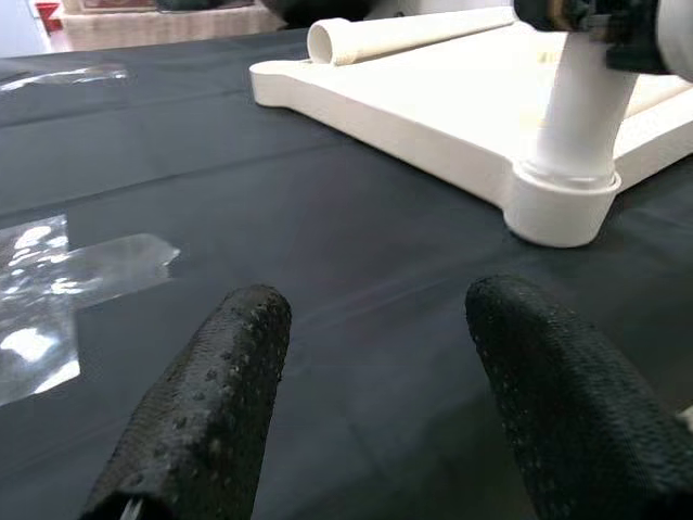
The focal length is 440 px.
Find the depth of the socket located at (561, 200). (Unit: centimetres) Tell me briefly.
Its depth is about 24.1 centimetres.
Let me know the depth of point (161, 406). (Unit: centimetres) Tell me briefly.
Estimated at 6.0 centimetres.
Need depth of point (576, 353) from the camera. (Unit: centimetres) Tell me briefly.
6.7 centimetres.
Can you tell me whether point (230, 98) or point (285, 27) is closer to the camera? Tell me briefly.
Point (230, 98), I think.
Give me the range from the camera to point (334, 184). (Unit: centimetres) Tell me briefly.
Roughly 31.7 centimetres.
Checking: how far is point (632, 284) from my camera right now? (Unit: centimetres) Tell me briefly.
About 23.4 centimetres.
40 centimetres — is point (145, 207) closer than that to the camera? Return a boolean.
true
